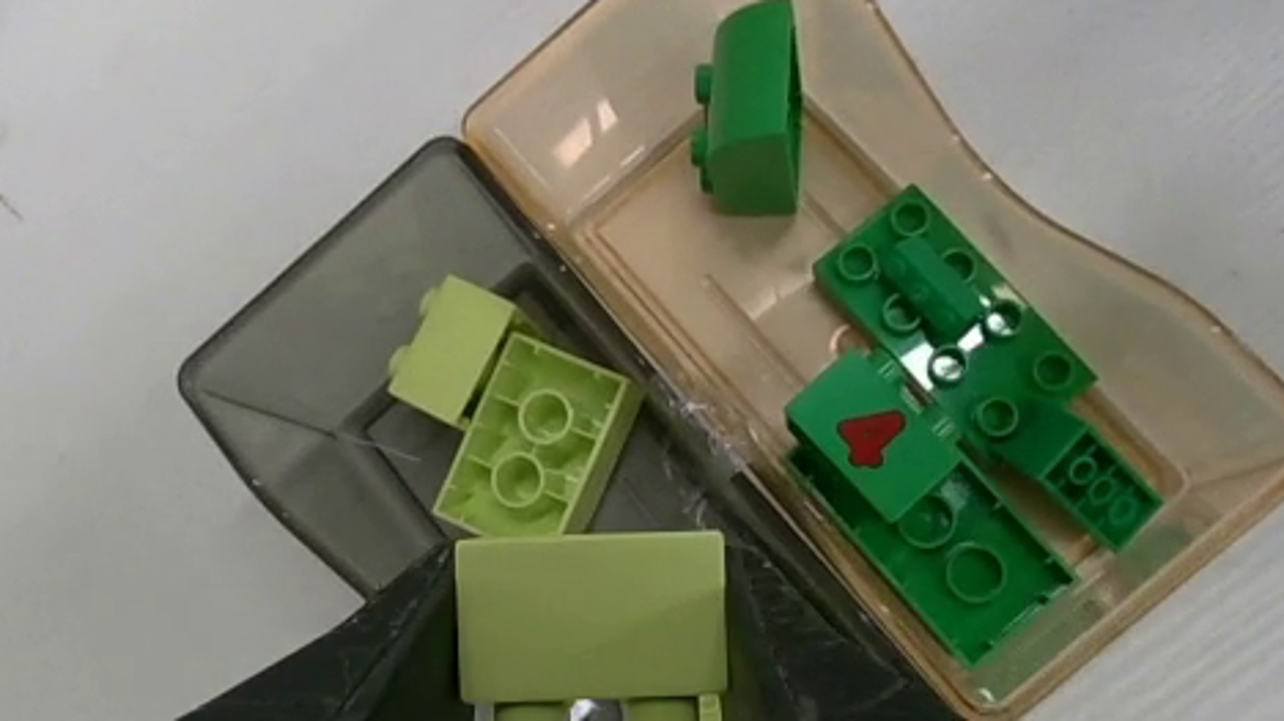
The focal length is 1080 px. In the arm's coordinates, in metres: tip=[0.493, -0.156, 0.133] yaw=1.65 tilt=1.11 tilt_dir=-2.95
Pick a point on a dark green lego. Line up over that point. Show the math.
Dark green lego: pixel (747, 91)
Spot straight below the gripper: (594, 568)
Offset right in the image ~ 0.018 m
Offset up in the image ~ 0.109 m
Image right, in the arm's axes = (cos(yaw), sin(yaw)) = (cos(1.65), sin(1.65)) = (-0.079, 0.997)
Image up, in the arm's axes = (-sin(yaw), cos(yaw)) = (-0.997, -0.079)
Move = offset right * image right + offset up * image up = 0.018 * (-0.079, 0.997) + 0.109 * (-0.997, -0.079) = (-0.110, 0.009) m
Target = tip + move = (0.493, -0.156) + (-0.110, 0.009) = (0.383, -0.147) m
Length of the move = sqrt((-0.110)**2 + 0.009**2) = 0.110 m
Lined up already (within 0.02 m)? 0.110 >= 0.02, so no
